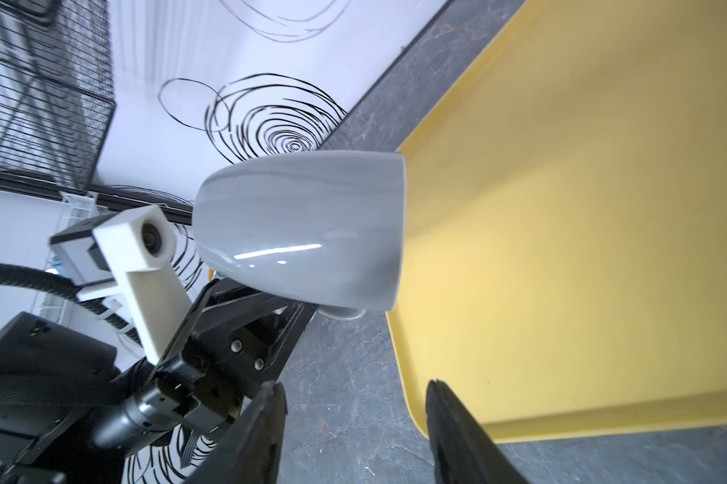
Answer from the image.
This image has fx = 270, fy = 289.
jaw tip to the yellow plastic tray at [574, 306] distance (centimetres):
16
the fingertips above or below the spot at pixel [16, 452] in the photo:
above
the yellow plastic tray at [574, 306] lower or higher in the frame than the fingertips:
higher
